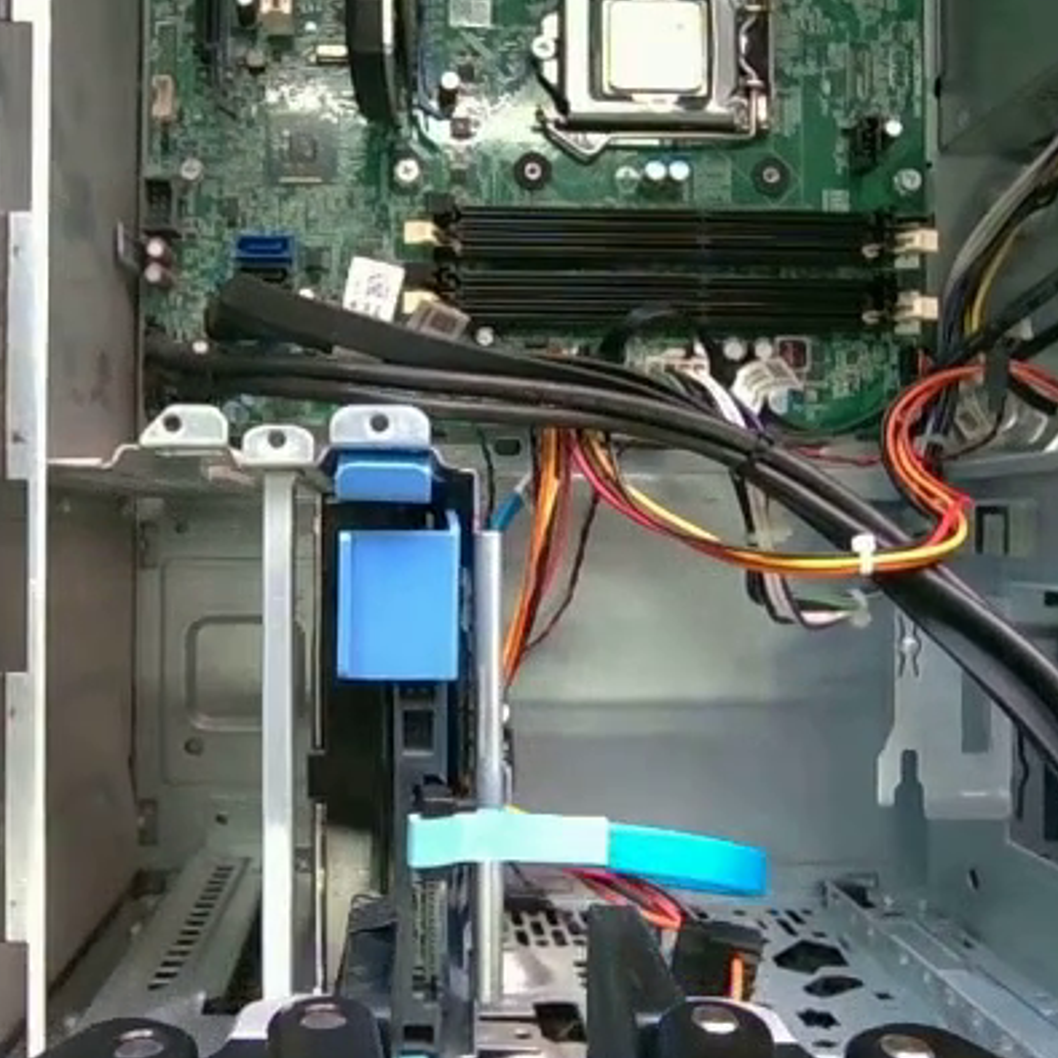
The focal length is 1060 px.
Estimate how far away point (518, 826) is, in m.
0.179
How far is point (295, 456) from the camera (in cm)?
18.4
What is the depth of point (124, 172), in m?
0.309
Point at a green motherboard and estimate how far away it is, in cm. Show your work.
Position in the image: (258, 140)
Edge pixels: (145, 104), (925, 104)
Size in the image = 925 - 145 = 780 px
Real size: about 24.3 cm
Distance from the camera = focal length * real size / size in the image = 1060 * 24.3 / 780 = 33.0 cm
